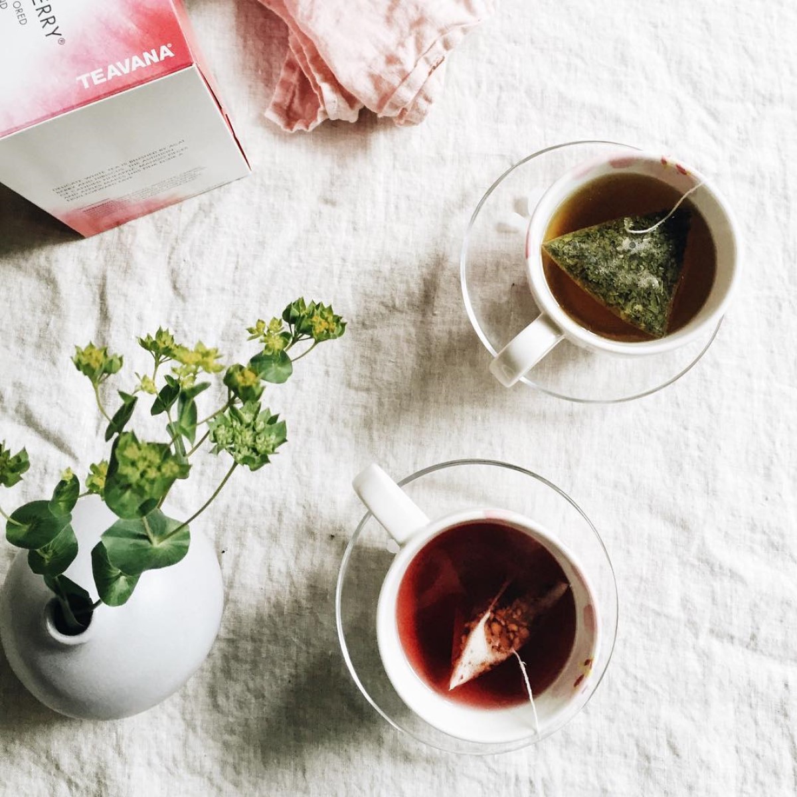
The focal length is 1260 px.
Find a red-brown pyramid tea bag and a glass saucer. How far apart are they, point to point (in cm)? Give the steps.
Red-brown pyramid tea bag: pixel (498, 633), depth ~ 54.2 cm
Glass saucer: pixel (440, 502), depth ~ 57.0 cm
Offset in the image plane ~ 5.9 cm
Depth offset = 57.0 - 54.2 = 2.8 cm
Distance = sqrt(offset in the image plane**2 + depth offset**2) = sqrt(5.9**2 + 2.8**2) = 6.5 cm
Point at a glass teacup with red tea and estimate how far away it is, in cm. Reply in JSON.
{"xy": [481, 618], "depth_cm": 54.2}
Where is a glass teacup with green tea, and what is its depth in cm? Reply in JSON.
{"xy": [624, 260], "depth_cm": 55.4}
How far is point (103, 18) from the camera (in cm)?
50.0
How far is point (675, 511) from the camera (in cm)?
58.9
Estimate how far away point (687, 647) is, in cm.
58.4
